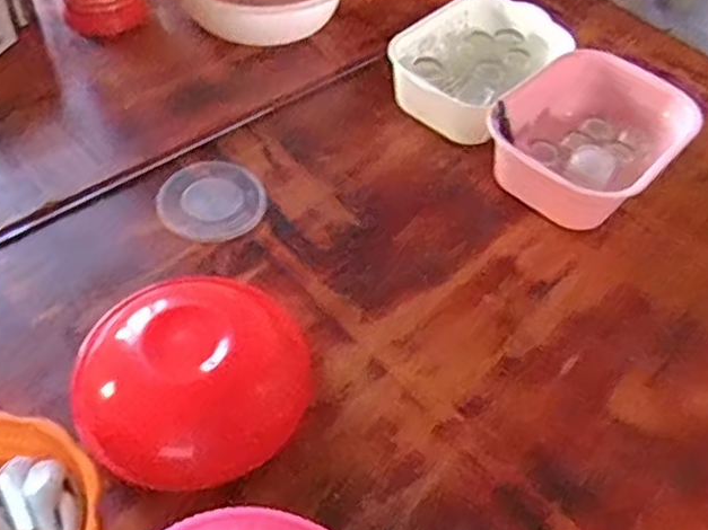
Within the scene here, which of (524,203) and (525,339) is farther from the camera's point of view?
(524,203)

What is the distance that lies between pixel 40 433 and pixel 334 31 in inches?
30.62

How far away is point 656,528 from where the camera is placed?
0.794 metres

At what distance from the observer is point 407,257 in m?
1.020

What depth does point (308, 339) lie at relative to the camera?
869mm

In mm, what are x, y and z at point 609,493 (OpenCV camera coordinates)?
(279, 249, 812)

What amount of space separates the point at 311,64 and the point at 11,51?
1.564 feet

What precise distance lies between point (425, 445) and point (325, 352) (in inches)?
6.13

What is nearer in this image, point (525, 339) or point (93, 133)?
point (525, 339)

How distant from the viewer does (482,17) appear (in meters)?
1.190

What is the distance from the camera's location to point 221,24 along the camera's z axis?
1.167 meters

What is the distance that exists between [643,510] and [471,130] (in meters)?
0.558

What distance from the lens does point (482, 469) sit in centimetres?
81.7

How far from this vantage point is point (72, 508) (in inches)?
27.94

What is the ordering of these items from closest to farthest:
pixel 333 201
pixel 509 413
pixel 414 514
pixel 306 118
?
1. pixel 414 514
2. pixel 509 413
3. pixel 333 201
4. pixel 306 118

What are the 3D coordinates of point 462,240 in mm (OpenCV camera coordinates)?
(151, -34, 1020)

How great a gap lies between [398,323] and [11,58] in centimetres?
76.0

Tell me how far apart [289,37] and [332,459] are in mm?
679

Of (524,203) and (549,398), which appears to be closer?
(549,398)

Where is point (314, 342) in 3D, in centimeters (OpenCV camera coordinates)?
(-4.6, 9.1, 87.1)

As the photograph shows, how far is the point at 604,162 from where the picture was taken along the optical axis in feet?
3.289

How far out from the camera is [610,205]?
1008mm

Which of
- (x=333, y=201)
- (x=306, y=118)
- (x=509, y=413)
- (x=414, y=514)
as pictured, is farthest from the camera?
(x=306, y=118)
